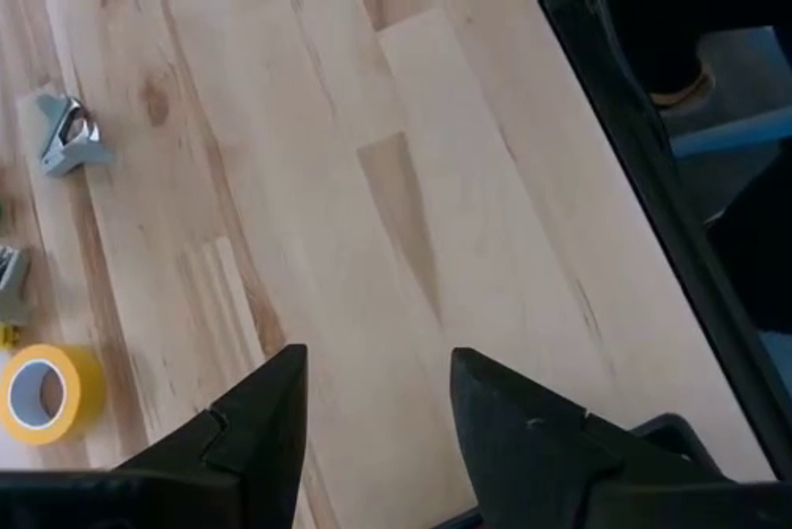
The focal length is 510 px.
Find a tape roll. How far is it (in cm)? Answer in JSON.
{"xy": [38, 428], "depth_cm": 30.8}
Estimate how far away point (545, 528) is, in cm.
6.8
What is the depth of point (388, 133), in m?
0.32
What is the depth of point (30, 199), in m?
0.37
